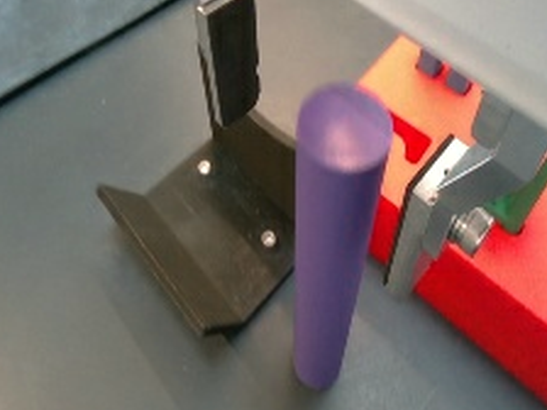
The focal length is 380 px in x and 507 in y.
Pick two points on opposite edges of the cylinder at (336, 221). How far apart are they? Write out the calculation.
True size: about 14.6 cm
Opposite edges: (323, 387), (348, 85)
Apparent size = sqrt((348 - 323)^2 + (387 - 85)^2) = 303 px
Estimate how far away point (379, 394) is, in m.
0.240
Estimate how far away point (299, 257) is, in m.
0.162
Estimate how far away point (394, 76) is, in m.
0.296
